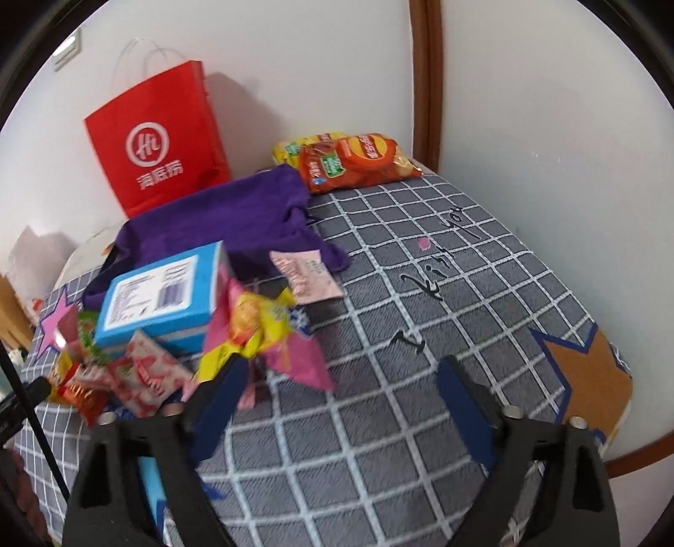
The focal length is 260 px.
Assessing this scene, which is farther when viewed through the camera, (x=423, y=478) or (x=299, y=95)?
(x=299, y=95)

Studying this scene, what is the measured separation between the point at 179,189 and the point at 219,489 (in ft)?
1.51

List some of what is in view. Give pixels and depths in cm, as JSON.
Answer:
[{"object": "pale pink packet", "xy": [306, 276], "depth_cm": 23.5}, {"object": "blue box", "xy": [164, 290], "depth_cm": 19.4}]

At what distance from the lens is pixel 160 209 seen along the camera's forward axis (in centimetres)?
36.7

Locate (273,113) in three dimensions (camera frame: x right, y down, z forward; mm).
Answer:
(-146, -365, 446)

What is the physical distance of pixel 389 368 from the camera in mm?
197

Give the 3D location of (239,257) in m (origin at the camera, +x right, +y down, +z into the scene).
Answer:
(-0.109, -0.031, 0.258)

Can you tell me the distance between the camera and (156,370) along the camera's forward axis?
0.591ft

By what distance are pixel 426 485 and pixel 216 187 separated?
47.9cm

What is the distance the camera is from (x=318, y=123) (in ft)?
1.62

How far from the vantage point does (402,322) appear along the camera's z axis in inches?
8.82

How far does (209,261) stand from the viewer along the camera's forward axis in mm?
214

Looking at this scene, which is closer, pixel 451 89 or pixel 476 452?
pixel 476 452

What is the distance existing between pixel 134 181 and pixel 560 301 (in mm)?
672

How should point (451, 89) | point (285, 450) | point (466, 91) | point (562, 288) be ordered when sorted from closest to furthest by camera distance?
point (285, 450) → point (562, 288) → point (466, 91) → point (451, 89)

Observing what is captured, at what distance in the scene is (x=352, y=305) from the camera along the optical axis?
0.24 m

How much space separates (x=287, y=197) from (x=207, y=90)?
0.34m

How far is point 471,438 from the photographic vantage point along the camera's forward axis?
0.226 feet
